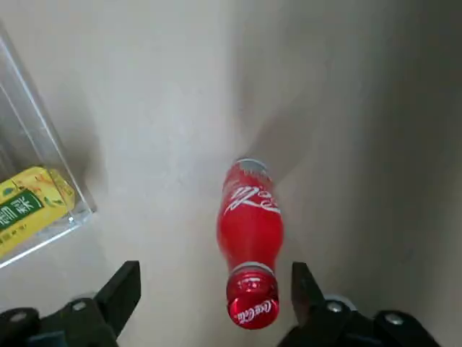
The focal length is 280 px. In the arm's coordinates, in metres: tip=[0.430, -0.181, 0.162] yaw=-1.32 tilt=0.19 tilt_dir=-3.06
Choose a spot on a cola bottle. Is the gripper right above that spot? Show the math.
Cola bottle: pixel (248, 217)
Going straight down, the gripper lands at: (223, 227)
Offset right in the image ≈ 0.018 m
Offset up in the image ≈ 0.008 m
Image right, in the arm's axes = (cos(yaw), sin(yaw)) = (cos(-1.32), sin(-1.32)) = (0.248, -0.969)
Image up, in the arm's axes = (-sin(yaw), cos(yaw)) = (0.969, 0.248)
Move = offset right * image right + offset up * image up = 0.018 * (0.248, -0.969) + 0.008 * (0.969, 0.248) = (0.012, -0.015) m
Target = tip + move = (0.430, -0.181) + (0.012, -0.015) = (0.442, -0.196) m
Distance to move = sqrt(0.012^2 + (-0.015)^2) = 0.019 m
Lined up (within 0.02 m)? 0.019 < 0.02, so yes
